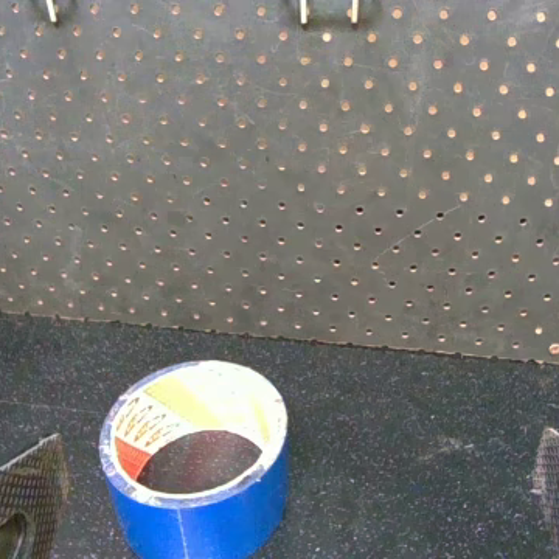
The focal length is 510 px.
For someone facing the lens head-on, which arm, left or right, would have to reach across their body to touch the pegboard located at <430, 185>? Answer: right
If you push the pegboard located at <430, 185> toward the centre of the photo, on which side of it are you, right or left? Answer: right
